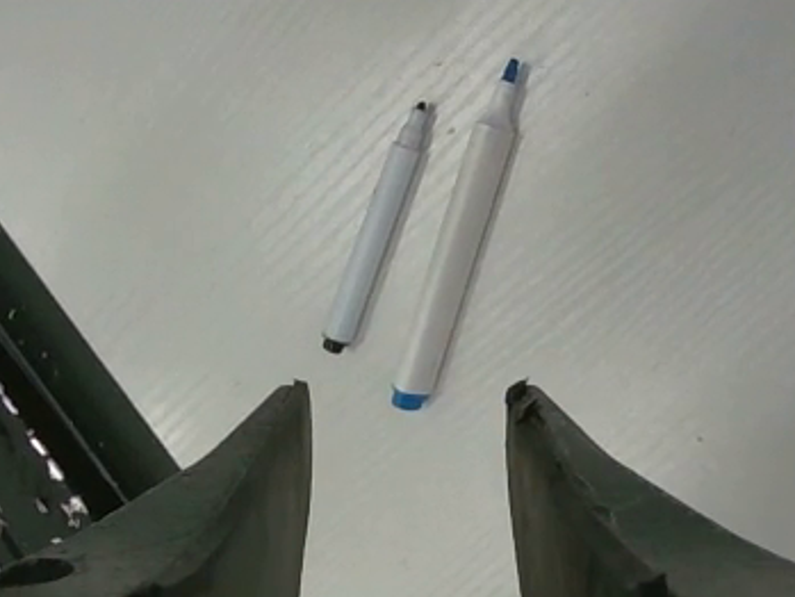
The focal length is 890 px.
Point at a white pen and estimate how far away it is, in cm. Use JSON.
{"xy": [493, 140], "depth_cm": 26.1}
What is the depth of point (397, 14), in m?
0.275
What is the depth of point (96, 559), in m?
0.077
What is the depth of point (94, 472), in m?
0.356
